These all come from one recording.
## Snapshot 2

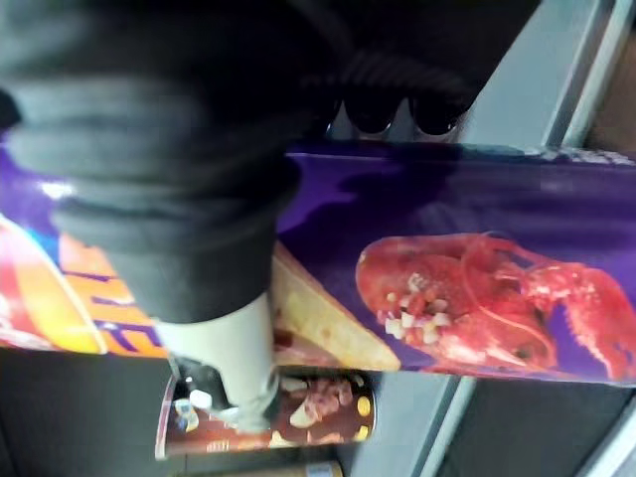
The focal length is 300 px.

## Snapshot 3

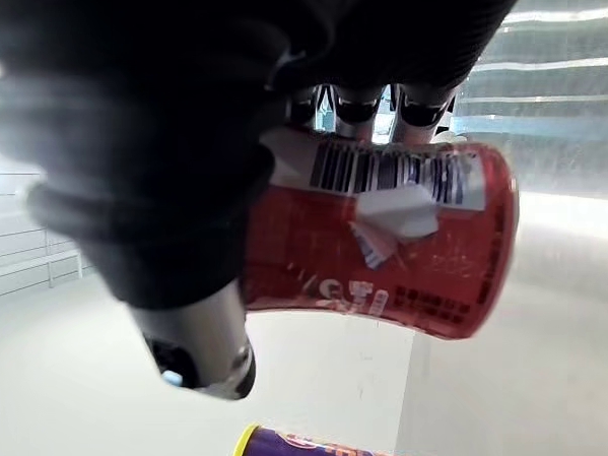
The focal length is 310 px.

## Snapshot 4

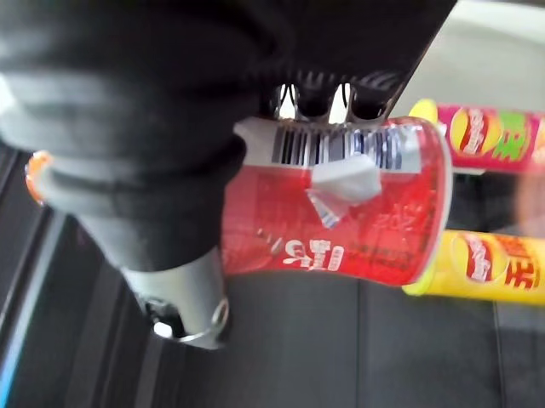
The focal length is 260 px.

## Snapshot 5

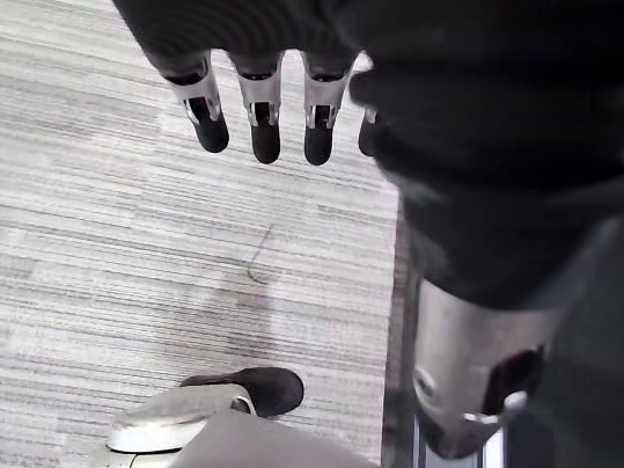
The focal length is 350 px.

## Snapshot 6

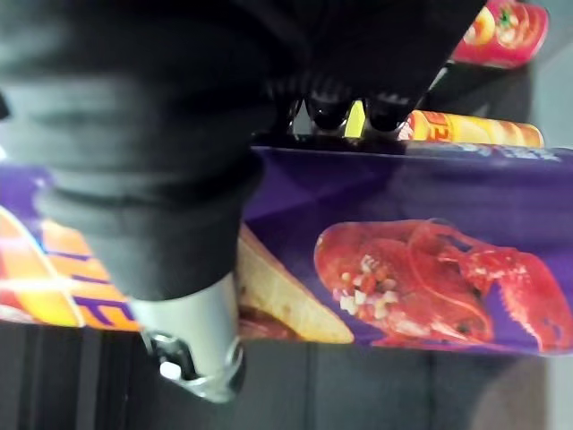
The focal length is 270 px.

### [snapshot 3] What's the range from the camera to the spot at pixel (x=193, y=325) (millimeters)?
67 millimeters

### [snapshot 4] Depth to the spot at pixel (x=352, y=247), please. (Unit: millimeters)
92 millimeters

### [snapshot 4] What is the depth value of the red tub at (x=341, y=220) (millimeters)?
90 millimeters

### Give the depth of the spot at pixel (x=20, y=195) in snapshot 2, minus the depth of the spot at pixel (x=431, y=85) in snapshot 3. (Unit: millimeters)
-20 millimeters

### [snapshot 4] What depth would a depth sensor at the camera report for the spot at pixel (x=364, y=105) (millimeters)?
100 millimeters

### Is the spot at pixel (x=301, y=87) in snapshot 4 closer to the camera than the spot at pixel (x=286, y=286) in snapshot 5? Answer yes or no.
yes

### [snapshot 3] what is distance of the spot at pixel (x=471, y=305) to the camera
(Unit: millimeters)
88 millimeters

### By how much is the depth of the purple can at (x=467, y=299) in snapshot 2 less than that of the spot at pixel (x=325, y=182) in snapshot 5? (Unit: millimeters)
560 millimeters

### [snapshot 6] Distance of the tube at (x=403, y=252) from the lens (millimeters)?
84 millimeters

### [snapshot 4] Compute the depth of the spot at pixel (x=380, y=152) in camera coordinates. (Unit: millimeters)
89 millimeters

